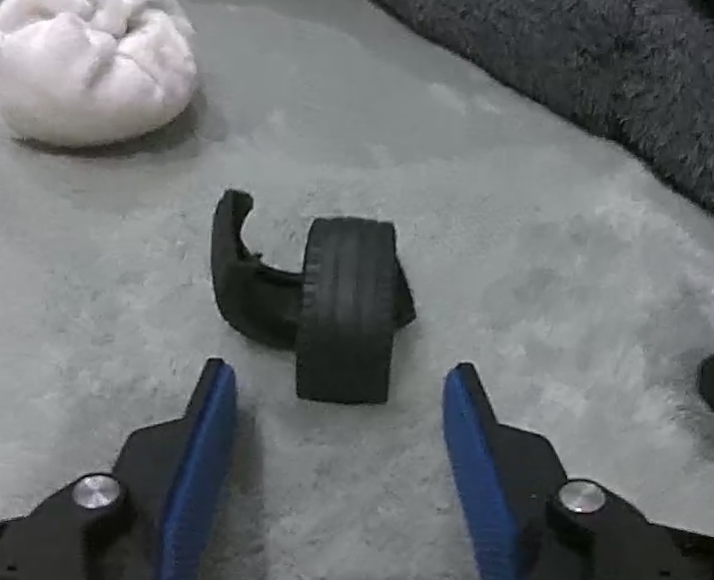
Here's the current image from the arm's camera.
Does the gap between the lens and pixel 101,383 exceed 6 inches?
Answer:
No
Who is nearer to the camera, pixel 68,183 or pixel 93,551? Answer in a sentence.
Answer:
It's pixel 93,551.
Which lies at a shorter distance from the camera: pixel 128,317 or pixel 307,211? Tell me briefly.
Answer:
pixel 128,317
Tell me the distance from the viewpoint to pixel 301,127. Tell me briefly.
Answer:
7.7 inches from the camera.
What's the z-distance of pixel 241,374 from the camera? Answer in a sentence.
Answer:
That's 5.2 inches.
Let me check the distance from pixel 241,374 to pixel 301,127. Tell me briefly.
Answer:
Somewhere around 3.8 inches.
